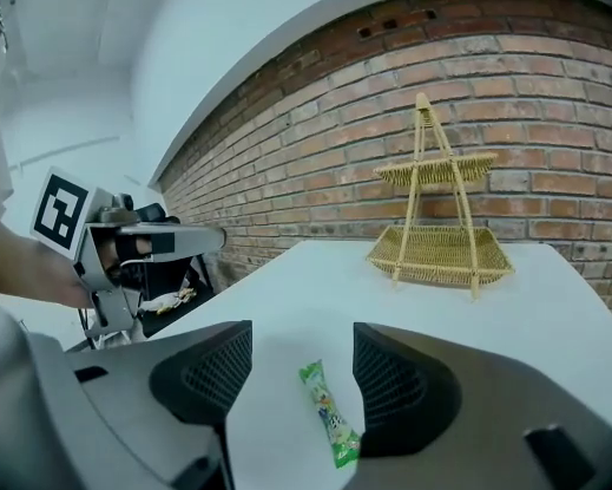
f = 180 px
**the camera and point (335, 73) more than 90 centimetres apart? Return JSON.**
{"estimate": false}

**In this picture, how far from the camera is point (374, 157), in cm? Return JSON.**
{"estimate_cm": 45.7}

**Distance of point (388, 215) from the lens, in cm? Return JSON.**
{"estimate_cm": 49.9}

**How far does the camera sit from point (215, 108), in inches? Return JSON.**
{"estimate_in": 28.1}

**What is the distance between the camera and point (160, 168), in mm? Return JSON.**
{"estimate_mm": 1185}

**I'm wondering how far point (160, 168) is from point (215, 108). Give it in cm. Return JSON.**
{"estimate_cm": 90.7}

